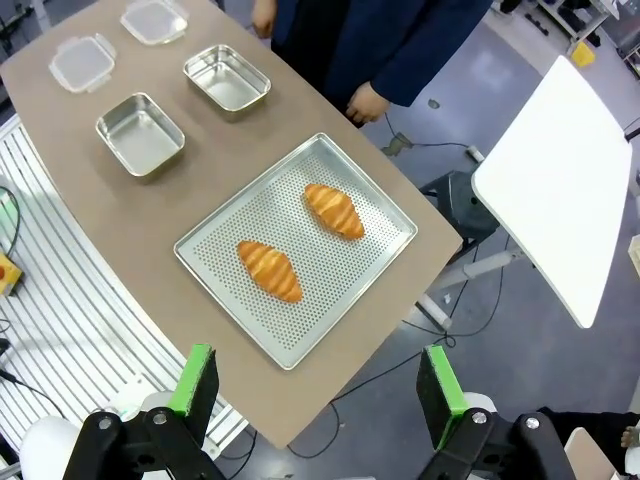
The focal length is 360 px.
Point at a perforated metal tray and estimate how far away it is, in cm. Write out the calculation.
Position in the image: (270, 214)
Opposite edges: (244, 188), (354, 302)
Span in the image = √((354 - 244)² + (302 - 188)²) = 158 px
Real span ≈ 30.7 cm
Depth = focal length · real span / span in the image = 360 · 30.7 / 158 = 69.9 cm
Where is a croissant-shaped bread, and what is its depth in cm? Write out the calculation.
Position in the image: (270, 267)
Opposite edges: (254, 242), (290, 302)
Span in the image = √((290 - 254)² + (302 - 242)²) = 70 px
Real span ≈ 12.4 cm
Depth = focal length · real span / span in the image = 360 · 12.4 / 70 = 63.8 cm
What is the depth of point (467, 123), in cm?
217.6
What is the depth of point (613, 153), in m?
1.175
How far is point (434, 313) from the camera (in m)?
1.711
